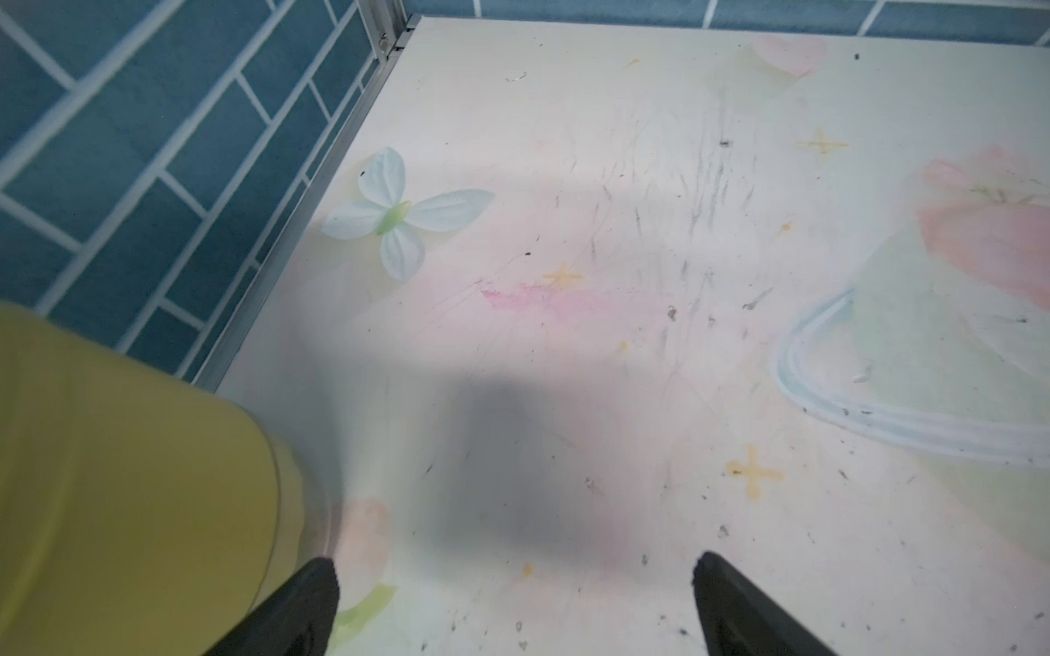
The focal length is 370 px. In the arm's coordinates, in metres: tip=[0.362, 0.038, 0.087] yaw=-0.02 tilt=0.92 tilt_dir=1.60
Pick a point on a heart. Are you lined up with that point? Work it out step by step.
Heart: pixel (796, 58)
Going straight down, the gripper lands at: (528, 541)
Gap right in the picture ~ 0.214 m
Gap up in the picture ~ 0.315 m
Picture right, in the arm's axes = (cos(yaw), sin(yaw)) = (cos(-0.02), sin(-0.02)) = (1.000, -0.020)
Picture up, in the arm's axes = (-sin(yaw), cos(yaw)) = (0.020, 1.000)
Move = gap right * picture right + gap up * picture up = 0.214 * (1.000, -0.020) + 0.315 * (0.020, 1.000) = (0.220, 0.311) m
Goal = tip + move = (0.362, 0.038) + (0.220, 0.311) = (0.582, 0.349) m
Distance to move = sqrt(0.220**2 + 0.311**2) = 0.381 m
Lined up (within 0.02 m)? 0.381 >= 0.02, so no
